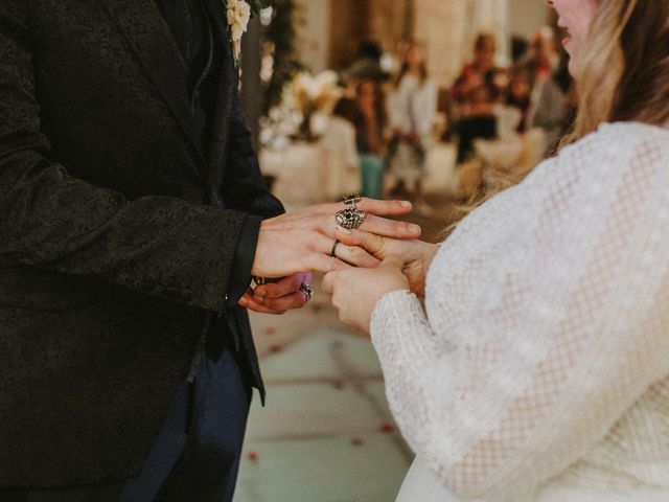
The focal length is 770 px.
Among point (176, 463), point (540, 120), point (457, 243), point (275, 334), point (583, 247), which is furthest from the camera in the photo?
point (540, 120)

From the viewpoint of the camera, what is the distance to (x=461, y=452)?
3.10 feet

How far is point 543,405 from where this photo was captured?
35.6 inches

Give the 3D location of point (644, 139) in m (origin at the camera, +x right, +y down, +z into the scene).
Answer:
(0.35, -0.13, 0.89)

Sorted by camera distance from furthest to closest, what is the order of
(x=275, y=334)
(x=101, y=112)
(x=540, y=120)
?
(x=540, y=120) → (x=275, y=334) → (x=101, y=112)

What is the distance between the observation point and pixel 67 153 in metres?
1.32

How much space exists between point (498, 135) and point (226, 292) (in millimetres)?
7976

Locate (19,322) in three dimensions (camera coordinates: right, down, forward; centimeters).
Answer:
(-53, 12, 130)

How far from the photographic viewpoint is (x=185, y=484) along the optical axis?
1659mm

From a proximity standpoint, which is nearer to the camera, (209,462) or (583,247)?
(583,247)

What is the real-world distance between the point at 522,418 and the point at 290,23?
811 centimetres

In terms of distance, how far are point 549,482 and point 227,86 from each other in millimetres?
958

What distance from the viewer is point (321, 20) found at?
1894 cm

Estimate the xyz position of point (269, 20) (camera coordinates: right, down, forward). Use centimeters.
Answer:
(-67, -235, 790)

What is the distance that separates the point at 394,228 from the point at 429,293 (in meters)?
0.33

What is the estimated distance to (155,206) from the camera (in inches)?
48.7

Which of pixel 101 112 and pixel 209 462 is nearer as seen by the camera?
pixel 101 112

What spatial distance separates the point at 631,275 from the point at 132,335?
88 centimetres

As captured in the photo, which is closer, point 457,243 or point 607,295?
point 607,295

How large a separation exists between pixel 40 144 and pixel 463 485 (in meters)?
0.82

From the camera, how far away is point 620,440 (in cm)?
102

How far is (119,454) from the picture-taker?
55.3 inches

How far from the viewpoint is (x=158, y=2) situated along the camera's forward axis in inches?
55.8
